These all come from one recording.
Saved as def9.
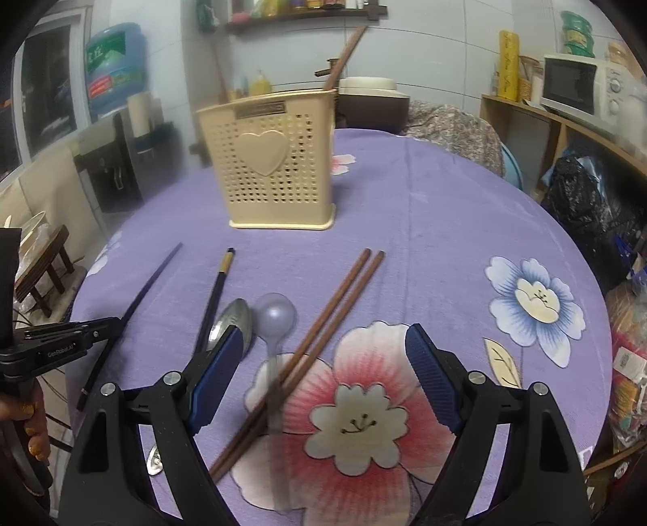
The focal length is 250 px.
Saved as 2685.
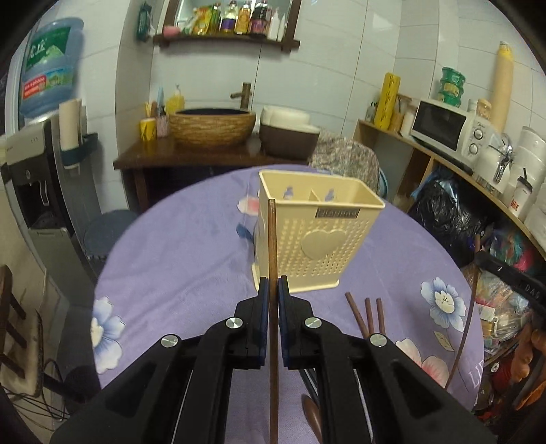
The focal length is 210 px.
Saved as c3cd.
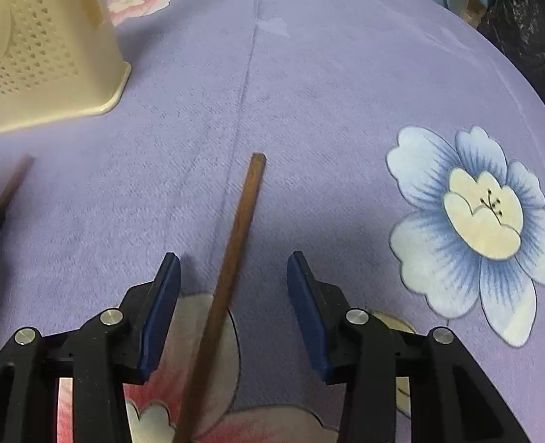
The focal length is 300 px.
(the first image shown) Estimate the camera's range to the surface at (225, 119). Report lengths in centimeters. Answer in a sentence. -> The picture puts the surface at (225, 119) at a depth of 20.4 cm.
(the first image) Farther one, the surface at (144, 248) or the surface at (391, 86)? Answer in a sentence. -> Comparing the surface at (144, 248) with the surface at (391, 86), the object at greater depth is the surface at (391, 86).
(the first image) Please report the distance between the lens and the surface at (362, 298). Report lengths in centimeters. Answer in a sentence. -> The depth of the surface at (362, 298) is 20.8 cm.
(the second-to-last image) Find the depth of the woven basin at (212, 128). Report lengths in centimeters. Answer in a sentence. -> Relative to the camera, the woven basin at (212, 128) sits at a depth of 67.1 cm.
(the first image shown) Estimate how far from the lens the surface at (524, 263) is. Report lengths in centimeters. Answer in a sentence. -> Measured from the camera, the surface at (524, 263) is 22.4 cm away.
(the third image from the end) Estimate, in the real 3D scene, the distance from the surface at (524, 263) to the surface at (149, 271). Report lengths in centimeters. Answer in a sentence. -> Going straight from the surface at (524, 263) to the surface at (149, 271) covers 44.4 cm.
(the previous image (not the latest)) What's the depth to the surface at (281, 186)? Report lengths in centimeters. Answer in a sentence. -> The estimated depth of the surface at (281, 186) from the camera is 25.2 cm.
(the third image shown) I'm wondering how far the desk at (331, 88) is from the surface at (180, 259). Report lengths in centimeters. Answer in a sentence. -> The estimated distance from the desk at (331, 88) to the surface at (180, 259) is 14.5 cm.
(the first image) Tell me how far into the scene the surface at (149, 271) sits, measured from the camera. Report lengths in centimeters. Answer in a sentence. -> The surface at (149, 271) sits 24.3 cm from the camera.
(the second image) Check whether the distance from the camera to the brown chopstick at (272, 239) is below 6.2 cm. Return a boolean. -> false
